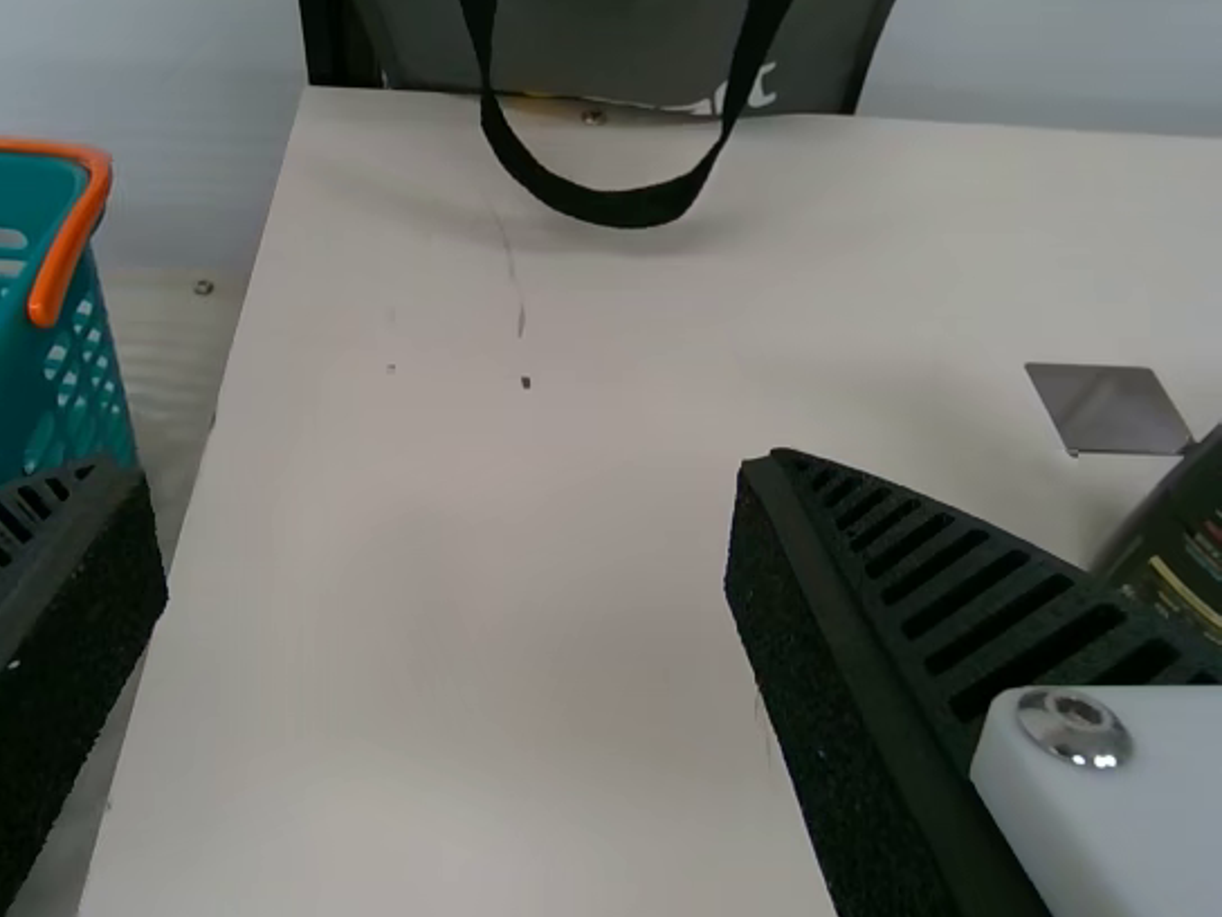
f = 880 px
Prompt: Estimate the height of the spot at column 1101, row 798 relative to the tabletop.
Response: about 22.4 centimetres

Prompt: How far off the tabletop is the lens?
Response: about 28.5 centimetres

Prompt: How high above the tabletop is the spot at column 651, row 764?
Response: about 0.0 centimetres

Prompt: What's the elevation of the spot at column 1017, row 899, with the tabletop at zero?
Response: about 21.9 centimetres

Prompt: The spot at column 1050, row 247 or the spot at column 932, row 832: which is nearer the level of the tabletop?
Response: the spot at column 1050, row 247

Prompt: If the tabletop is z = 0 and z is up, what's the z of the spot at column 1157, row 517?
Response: about 5.0 centimetres

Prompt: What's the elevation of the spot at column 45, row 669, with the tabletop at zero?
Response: about 19.8 centimetres

